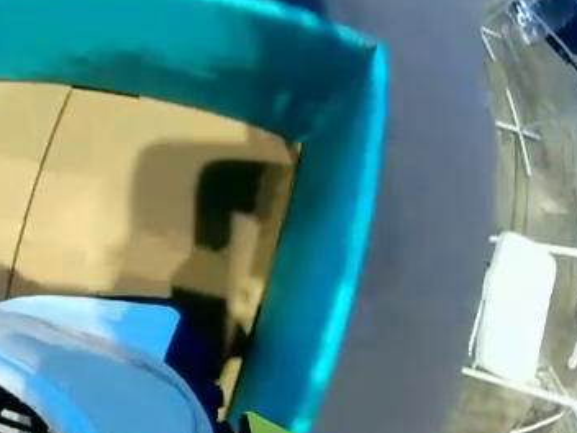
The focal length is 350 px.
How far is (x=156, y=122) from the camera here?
273 mm

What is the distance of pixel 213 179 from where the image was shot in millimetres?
276

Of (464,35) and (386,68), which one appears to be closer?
(386,68)

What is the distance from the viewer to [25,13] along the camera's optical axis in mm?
155

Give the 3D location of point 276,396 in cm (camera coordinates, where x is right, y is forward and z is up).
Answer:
(-0.4, 16.3, -9.2)

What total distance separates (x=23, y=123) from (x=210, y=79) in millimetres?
179

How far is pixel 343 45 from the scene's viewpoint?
175 millimetres

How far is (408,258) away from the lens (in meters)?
0.315

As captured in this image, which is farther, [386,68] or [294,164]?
[294,164]

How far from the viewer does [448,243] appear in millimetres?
330

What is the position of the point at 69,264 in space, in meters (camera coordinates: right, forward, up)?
(-0.171, 0.232, -0.033)

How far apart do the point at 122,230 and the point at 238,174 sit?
0.342 ft

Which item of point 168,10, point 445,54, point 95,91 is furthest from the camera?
point 445,54

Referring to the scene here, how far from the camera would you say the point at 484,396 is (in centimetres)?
126.6

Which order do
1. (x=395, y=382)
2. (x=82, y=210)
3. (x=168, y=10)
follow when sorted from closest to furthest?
1. (x=168, y=10)
2. (x=82, y=210)
3. (x=395, y=382)

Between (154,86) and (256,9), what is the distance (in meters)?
0.130

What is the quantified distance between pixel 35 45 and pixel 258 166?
0.694 feet

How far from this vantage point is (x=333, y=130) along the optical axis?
0.220 m

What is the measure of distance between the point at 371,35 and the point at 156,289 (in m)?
0.349

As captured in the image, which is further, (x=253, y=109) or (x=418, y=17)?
(x=418, y=17)

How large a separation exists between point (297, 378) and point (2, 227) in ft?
0.877

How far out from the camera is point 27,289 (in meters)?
0.218

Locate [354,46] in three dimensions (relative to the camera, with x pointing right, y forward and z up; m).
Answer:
(0.040, 0.174, 0.094)
